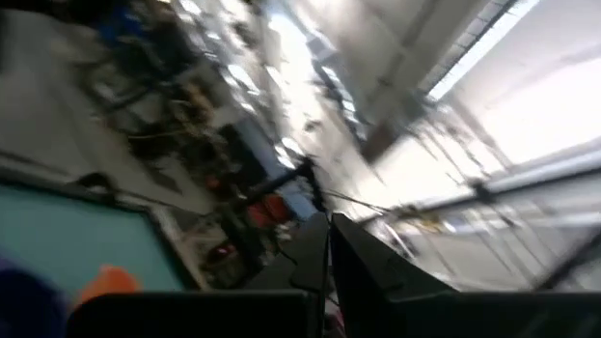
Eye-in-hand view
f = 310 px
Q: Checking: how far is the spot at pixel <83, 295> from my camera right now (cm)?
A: approximately 38.7cm
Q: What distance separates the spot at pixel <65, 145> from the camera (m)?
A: approximately 2.550m
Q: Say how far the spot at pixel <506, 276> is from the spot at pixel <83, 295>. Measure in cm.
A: approximately 403.6cm
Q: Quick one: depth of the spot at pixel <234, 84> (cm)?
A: approximately 474.9cm
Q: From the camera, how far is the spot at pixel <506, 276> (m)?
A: approximately 3.365m
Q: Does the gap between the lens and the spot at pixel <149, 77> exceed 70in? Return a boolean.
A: true
